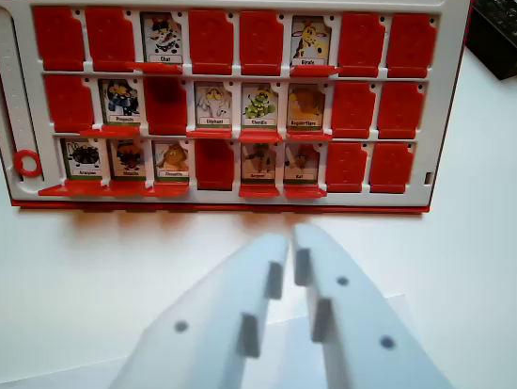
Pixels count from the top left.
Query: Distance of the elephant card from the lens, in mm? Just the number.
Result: 223
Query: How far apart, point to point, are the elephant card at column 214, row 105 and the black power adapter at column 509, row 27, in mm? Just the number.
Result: 288
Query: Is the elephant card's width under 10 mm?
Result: No.
